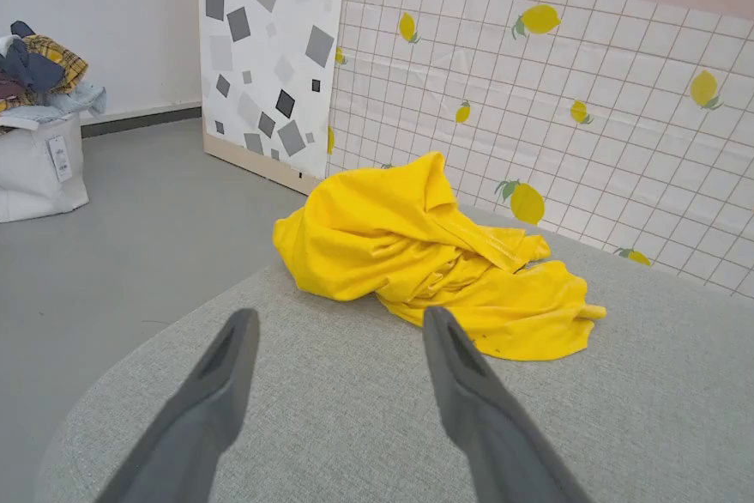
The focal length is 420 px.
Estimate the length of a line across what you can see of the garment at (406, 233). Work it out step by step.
Actual size ≈ 23.4 cm
Edges: (307, 199), (585, 296)
Apparent size = √((585 − 307)² + (296 − 199)²) = 294 px
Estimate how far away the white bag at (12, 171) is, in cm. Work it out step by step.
Actual size ≈ 21.9 cm
Edges: (4, 134), (23, 219)
Apparent size = √((23 − 4)² + (219 − 134)²) = 87 px
Distance from the camera = focal length × actual size / apparent size = 420 × 21.9 / 87 = 105.7 cm
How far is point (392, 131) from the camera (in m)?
1.076
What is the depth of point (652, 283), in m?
0.402
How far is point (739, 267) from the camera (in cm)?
77.2
